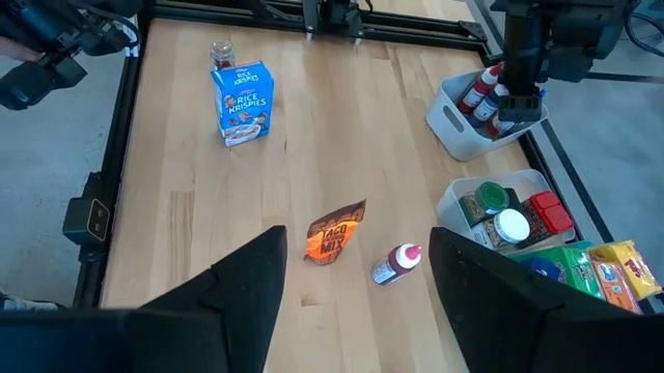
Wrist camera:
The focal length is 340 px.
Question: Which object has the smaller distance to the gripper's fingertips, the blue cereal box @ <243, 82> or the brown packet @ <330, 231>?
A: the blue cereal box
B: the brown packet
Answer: B

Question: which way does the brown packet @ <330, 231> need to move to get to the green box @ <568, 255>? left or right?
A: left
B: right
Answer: B

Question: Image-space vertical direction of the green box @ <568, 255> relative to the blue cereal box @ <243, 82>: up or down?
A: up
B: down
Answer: B

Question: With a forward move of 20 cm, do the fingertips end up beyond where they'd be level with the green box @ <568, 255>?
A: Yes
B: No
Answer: B

